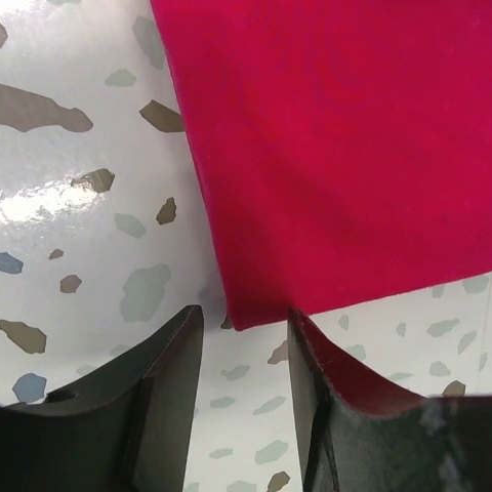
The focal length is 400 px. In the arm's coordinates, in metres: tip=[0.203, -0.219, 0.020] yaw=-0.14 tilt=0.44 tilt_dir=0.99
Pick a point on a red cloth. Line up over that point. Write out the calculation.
Red cloth: at (387, 148)
Spot straight below the gripper: (241, 305)
Error right in the image ~ 0.051 m
Error up in the image ~ 0.059 m
Image right, in the arm's axes = (cos(yaw), sin(yaw)) = (cos(-0.14), sin(-0.14)) = (0.990, -0.140)
Image up, in the arm's axes = (-sin(yaw), cos(yaw)) = (0.140, 0.990)
Move = error right * image right + error up * image up = 0.051 * (0.990, -0.140) + 0.059 * (0.140, 0.990) = (0.059, 0.051) m
Target = tip + move = (0.203, -0.219) + (0.059, 0.051) = (0.262, -0.168) m
Distance to move = sqrt(0.059**2 + 0.051**2) = 0.078 m
Lined up already (within 0.02 m)? 0.078 >= 0.02, so no
